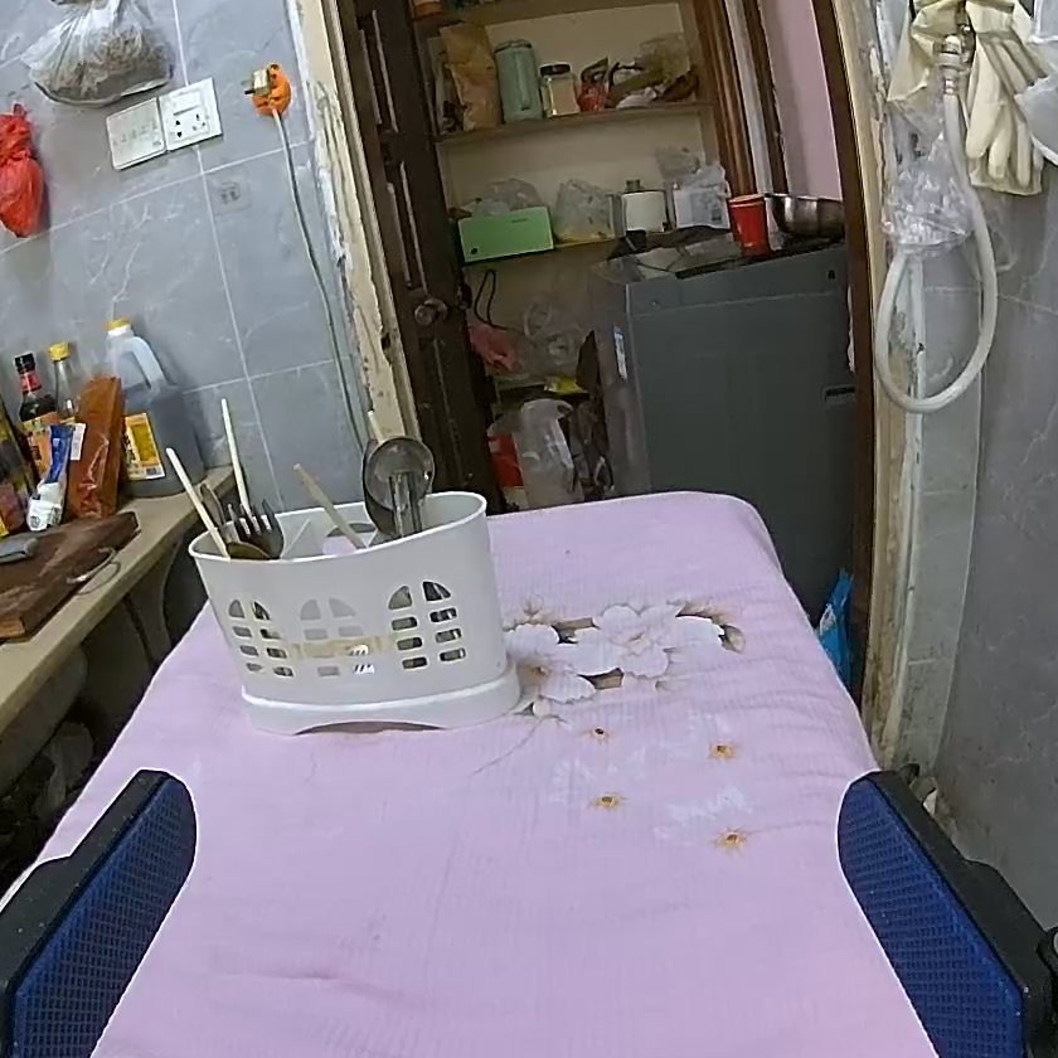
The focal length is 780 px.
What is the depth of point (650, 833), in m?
0.351
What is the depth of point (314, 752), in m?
0.458
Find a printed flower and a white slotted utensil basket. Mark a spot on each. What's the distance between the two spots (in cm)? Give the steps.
Printed flower: pixel (646, 637), depth ~ 51.6 cm
White slotted utensil basket: pixel (388, 631), depth ~ 43.7 cm
Offset in the image plane ~ 16.2 cm
Depth offset = 51.6 - 43.7 = 7.9 cm
Straight-line distance = sqrt(offset in the image plane**2 + depth offset**2) = sqrt(16.2**2 + 7.9**2) = 18.0 cm
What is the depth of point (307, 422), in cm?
103.7
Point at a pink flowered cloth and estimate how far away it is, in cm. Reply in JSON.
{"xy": [520, 1029], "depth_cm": 26.5}
